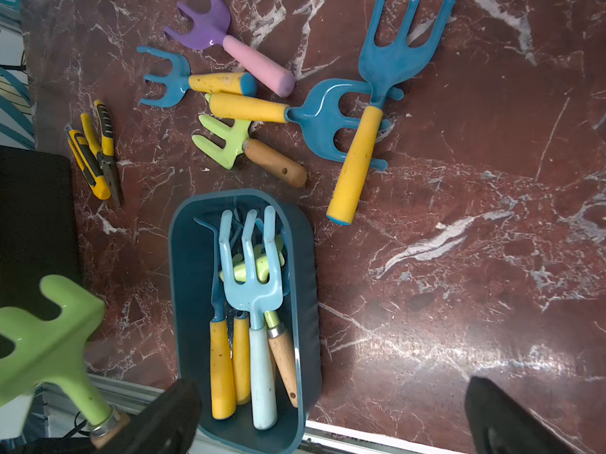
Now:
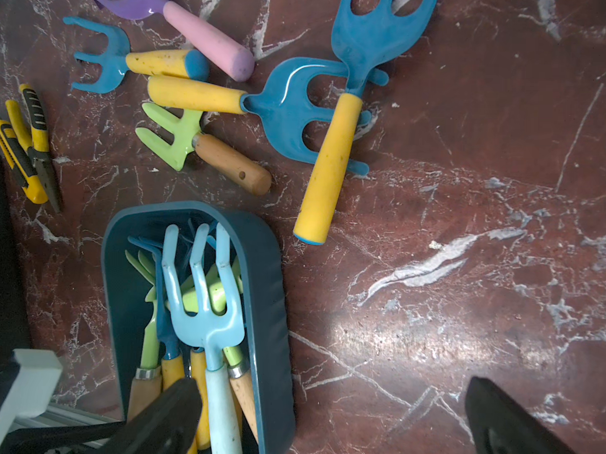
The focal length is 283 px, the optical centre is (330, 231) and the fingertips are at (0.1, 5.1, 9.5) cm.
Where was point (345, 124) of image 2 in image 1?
[369, 130]
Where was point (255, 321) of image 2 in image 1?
[296, 285]
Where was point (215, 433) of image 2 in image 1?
[256, 382]
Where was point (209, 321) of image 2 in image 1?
[254, 288]
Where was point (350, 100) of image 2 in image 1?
[373, 111]
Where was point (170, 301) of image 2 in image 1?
[223, 272]
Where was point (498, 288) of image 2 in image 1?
[491, 259]
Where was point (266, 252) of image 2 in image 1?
[303, 233]
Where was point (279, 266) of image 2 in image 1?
[311, 246]
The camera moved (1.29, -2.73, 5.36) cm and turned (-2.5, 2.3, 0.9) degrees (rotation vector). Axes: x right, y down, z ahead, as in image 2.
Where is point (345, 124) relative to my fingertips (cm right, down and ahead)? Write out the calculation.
Same point in image 1: (369, 130)
Lens distortion: small
With the camera's turn undone = (369, 130) rotated by (2.5, -2.3, -0.9) degrees = (356, 116)
Disparity in x = 356 - 345 = 11 px
Pixels from centre = 356 - 330 = 26 px
Depth = (focal length * move right - pixels from centre * move ahead) / disparity = (283 * 1.29 - 26 * 5.36) / 11 = (365.07 - 139.36) / 11 = 225.71 / 11 = 20.5 cm
Right of the camera: about 1.1 cm
Down from the camera: about -7.2 cm
Offset = (right, down, depth) - fingertips = (1.1, -7.2, 20.5) - (0.1, 5.1, 9.5) = (1.0, -12.3, 11.0) cm
If I closed now, would that point be between the fingertips? no
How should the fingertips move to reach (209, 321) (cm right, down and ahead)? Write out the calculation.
Same point in image 1: (254, 288)
Lens distortion: small
With the camera's turn undone = (254, 288) rotated by (2.5, -2.3, -0.9) degrees = (243, 277)
Disparity in y = 277 - 321 = -44 px
Pixels from centre = 277 - 231 = 46 px
Depth = (focal length * move down - pixels from centre * move ahead) / disparity = (283 * (-2.73) - 46 * 5.36) / (-44) = (-772.59 - 246.56) / (-44) = -1019.15 / (-44) = 23.2 cm
Right of the camera: about -10.0 cm
Down from the camera: about 6.9 cm
Offset = (right, down, depth) - fingertips = (-10.0, 6.9, 23.2) - (0.1, 5.1, 9.5) = (-10.1, 1.8, 13.7) cm
If I closed now, would that point be between the fingertips? no
